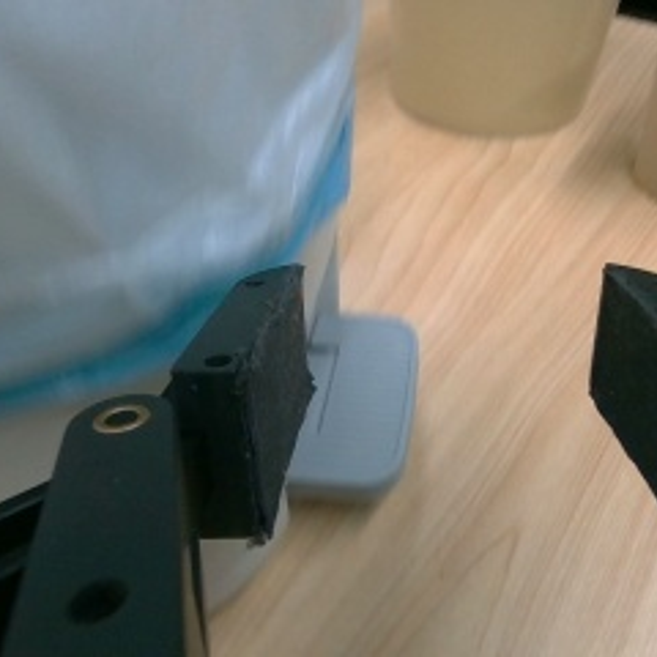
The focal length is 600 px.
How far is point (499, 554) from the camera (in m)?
0.19
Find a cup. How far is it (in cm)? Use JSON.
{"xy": [494, 58], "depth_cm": 33.3}
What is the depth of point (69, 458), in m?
0.06
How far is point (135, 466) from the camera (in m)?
0.06
